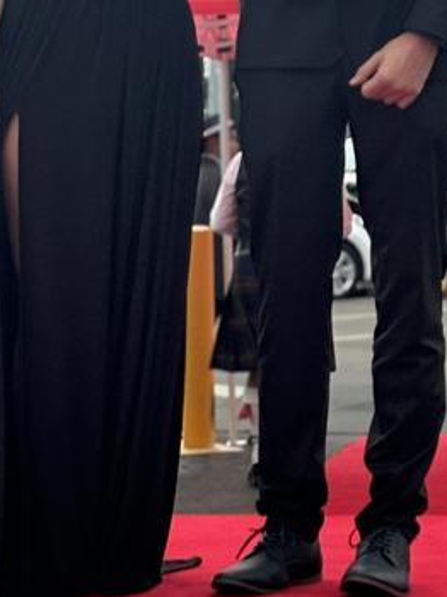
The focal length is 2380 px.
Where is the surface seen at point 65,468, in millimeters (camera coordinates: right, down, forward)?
(-286, 307, 4362)

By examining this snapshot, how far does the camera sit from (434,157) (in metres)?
4.29

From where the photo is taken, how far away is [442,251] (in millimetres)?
4336

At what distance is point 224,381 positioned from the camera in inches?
558

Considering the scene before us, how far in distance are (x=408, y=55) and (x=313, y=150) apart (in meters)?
0.25

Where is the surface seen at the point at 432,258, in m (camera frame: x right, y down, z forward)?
(0.38, -0.07, 4.32)

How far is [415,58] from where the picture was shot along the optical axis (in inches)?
164

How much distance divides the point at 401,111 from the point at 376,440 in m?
0.60

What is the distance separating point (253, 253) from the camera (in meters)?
4.38

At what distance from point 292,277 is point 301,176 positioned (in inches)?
7.4

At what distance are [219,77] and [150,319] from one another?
676 cm

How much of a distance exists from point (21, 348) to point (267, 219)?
511 millimetres

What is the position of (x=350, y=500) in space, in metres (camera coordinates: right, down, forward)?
(0.42, 0.67, 7.95)

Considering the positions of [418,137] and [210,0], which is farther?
[210,0]

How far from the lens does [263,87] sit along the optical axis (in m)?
4.28

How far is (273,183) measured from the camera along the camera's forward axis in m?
4.28

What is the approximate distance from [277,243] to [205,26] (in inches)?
221

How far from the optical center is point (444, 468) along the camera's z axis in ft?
29.3

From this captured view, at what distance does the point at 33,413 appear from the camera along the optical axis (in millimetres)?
4372

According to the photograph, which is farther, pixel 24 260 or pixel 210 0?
pixel 210 0
